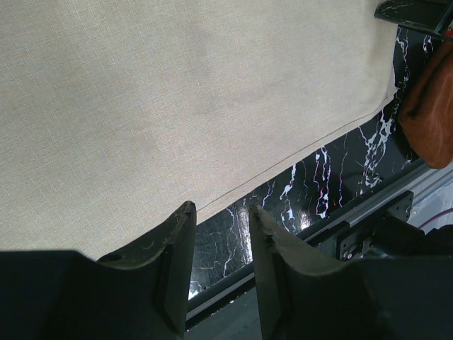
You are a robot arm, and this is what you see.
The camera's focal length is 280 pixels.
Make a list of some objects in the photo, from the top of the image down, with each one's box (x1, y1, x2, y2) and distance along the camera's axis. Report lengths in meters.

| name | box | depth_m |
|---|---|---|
| beige cloth | [0, 0, 396, 257] | 0.208 |
| brown cloth | [398, 41, 453, 169] | 0.380 |

